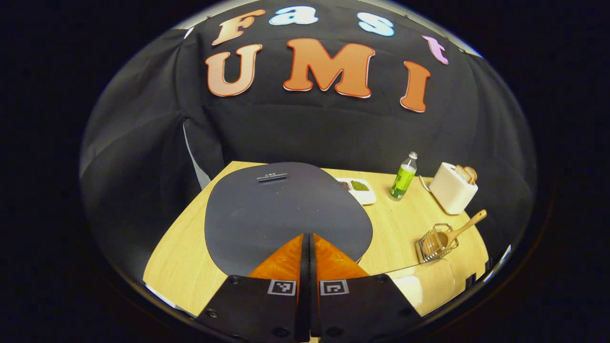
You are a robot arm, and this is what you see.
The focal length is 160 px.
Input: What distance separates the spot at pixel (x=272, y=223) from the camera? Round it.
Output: 18 cm
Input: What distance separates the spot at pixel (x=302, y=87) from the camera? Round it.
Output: 53 cm
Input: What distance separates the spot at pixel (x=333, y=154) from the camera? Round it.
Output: 70 cm
